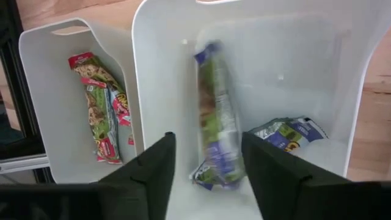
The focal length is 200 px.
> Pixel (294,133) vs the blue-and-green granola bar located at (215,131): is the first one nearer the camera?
Yes
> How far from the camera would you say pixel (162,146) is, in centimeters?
It's roughly 8.6 centimeters from the lens.
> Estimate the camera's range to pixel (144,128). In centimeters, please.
Approximately 15.2 centimeters.
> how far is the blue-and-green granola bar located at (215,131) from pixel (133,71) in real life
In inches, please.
It comes to 3.8 inches.
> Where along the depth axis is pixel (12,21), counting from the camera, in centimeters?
It's 35.1 centimeters away.
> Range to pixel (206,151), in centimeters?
That's 19.2 centimeters.
